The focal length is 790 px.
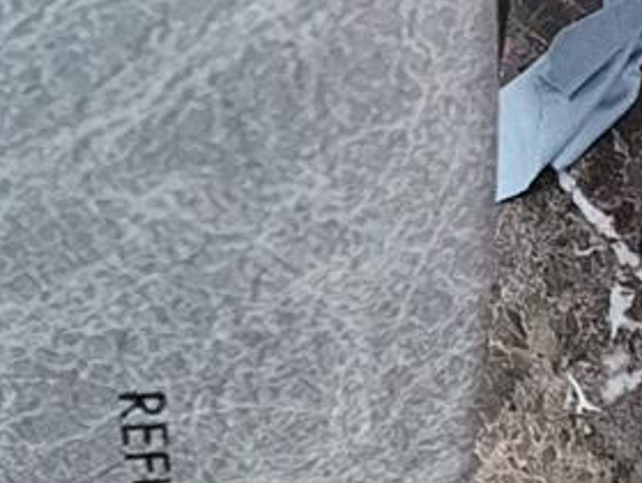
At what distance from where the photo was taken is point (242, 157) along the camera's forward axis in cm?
6.8

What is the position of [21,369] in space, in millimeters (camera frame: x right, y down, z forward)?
(-28, 12, 70)

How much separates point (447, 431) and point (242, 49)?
0.144 feet

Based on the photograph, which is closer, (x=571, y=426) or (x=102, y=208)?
(x=102, y=208)

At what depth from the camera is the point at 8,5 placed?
0.198 ft

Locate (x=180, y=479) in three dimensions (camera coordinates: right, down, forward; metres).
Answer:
(-0.013, 0.024, 0.076)

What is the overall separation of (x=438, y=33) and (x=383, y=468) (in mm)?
44

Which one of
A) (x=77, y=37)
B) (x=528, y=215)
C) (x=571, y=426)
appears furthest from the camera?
(x=528, y=215)

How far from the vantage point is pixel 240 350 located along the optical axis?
0.240 feet

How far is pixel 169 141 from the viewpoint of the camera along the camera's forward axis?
2.61 inches

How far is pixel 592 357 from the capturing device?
27.8cm

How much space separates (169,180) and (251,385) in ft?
0.070

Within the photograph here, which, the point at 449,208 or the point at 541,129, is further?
the point at 541,129

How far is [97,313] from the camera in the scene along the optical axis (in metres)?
0.070

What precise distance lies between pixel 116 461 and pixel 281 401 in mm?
17

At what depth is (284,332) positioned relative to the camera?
0.242 feet

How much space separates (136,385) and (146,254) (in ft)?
0.043

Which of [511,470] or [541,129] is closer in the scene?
[511,470]

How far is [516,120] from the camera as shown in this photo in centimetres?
32.6

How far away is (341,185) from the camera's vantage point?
71mm

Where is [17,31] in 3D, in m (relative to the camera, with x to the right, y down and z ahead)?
(-0.025, -0.018, 0.061)

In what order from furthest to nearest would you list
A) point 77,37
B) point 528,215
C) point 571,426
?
point 528,215 > point 571,426 > point 77,37

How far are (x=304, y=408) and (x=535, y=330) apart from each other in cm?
23.2
